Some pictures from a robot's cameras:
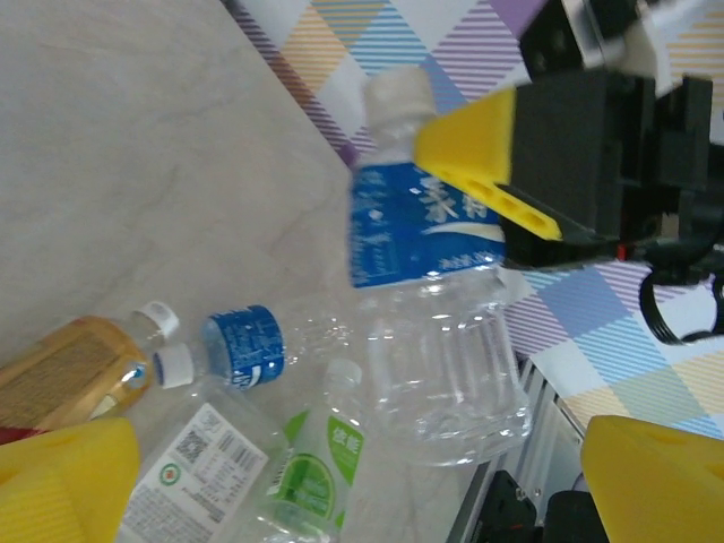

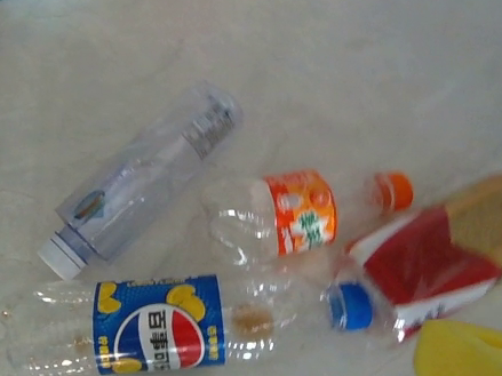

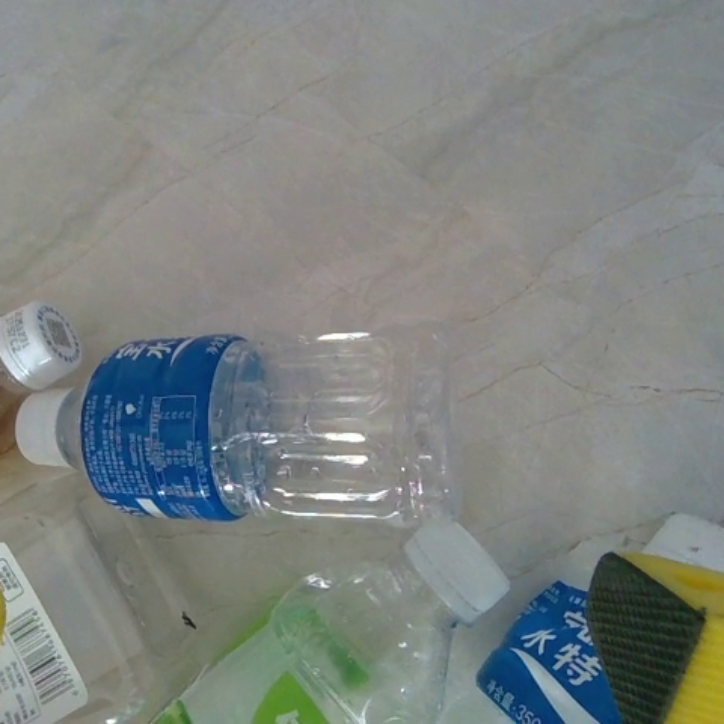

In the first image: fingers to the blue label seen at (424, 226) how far 98 mm
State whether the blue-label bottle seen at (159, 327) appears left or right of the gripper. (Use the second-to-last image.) left
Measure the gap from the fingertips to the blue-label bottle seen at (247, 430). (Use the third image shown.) 90 mm
